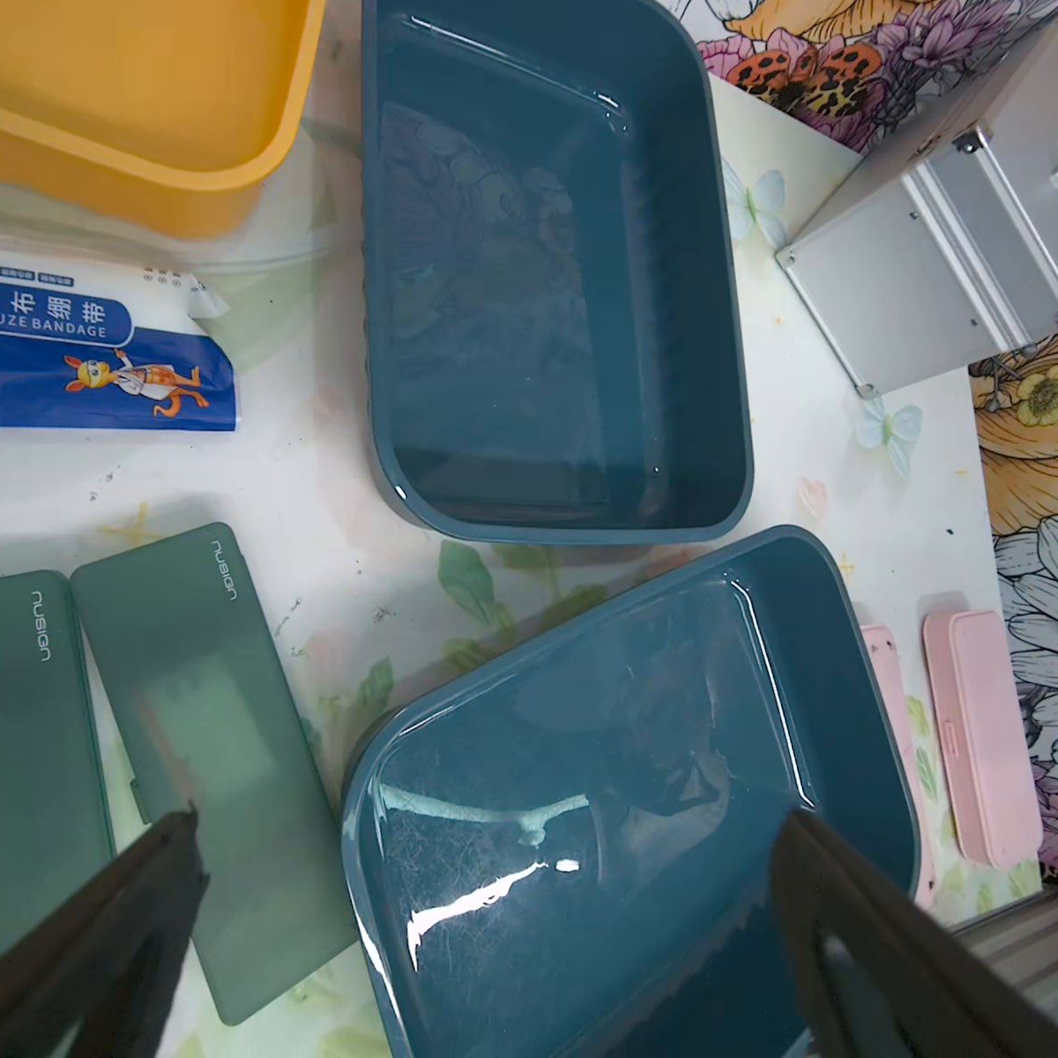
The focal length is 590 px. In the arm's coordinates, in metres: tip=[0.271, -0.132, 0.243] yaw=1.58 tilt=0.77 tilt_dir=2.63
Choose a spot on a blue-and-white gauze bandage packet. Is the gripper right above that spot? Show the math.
Blue-and-white gauze bandage packet: at (31, 347)
Spot straight below the gripper: (296, 698)
Gap right in the image ≈ -0.120 m
Gap up in the image ≈ 0.143 m
Image right, in the arm's axes = (cos(yaw), sin(yaw)) = (cos(1.58), sin(1.58)) = (-0.009, 1.000)
Image up, in the arm's axes = (-sin(yaw), cos(yaw)) = (-1.000, -0.009)
Move = gap right * image right + gap up * image up = -0.120 * (-0.009, 1.000) + 0.143 * (-1.000, -0.009) = (-0.142, -0.121) m
New position = tip + move = (0.271, -0.132) + (-0.142, -0.121) = (0.129, -0.253) m
Distance to move = sqrt((-0.142)^2 + (-0.121)^2) = 0.187 m
Lined up (within 0.02 m)? 0.187 >= 0.02, so no
